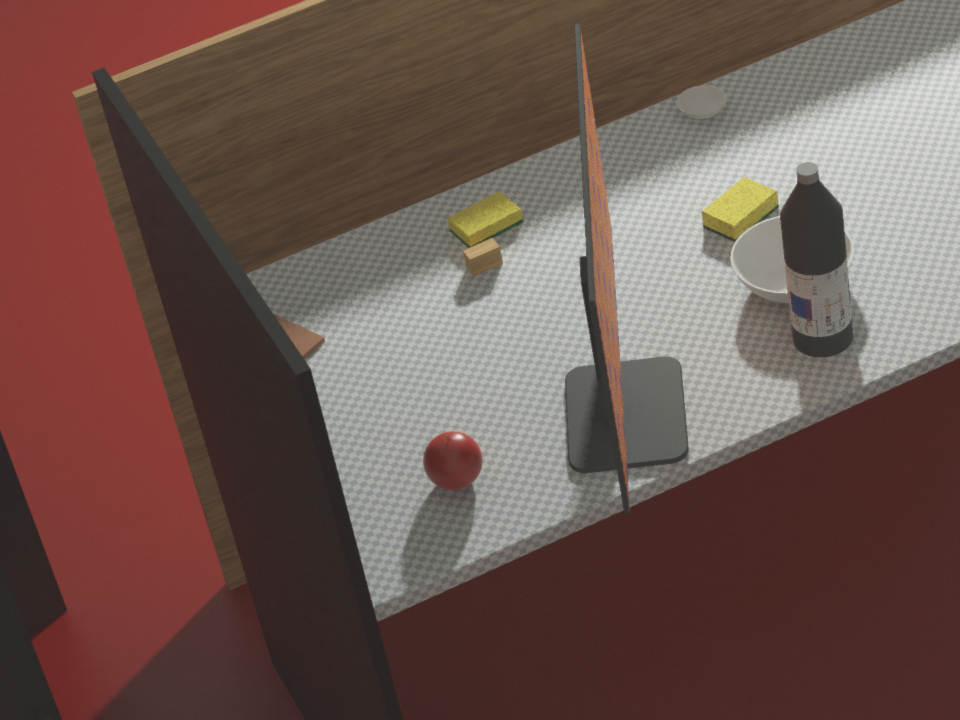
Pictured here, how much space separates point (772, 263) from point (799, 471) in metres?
0.947

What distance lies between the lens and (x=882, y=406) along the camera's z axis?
16.373 ft

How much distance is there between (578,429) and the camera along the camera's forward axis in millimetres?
3816

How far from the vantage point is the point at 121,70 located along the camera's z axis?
621.9 cm

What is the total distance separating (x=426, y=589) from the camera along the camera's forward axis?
365.4 cm

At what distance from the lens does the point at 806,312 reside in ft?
12.514

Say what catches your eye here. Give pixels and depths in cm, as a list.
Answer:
- bottle [816, 267]: 375.3 cm

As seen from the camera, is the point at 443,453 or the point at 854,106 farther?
the point at 854,106

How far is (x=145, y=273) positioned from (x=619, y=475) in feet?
3.961

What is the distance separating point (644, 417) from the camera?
381.3 cm

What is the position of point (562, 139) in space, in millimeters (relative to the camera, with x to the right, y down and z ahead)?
(143, -381, 4635)

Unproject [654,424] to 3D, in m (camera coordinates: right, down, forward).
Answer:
(0.247, 0.091, 3.799)

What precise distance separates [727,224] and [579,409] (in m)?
0.427

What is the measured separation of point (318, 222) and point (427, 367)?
61.0cm

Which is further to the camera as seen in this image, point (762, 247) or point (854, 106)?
point (854, 106)

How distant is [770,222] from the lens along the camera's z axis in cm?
402.9

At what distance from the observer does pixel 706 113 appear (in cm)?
430.6

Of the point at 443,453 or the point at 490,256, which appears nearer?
the point at 443,453
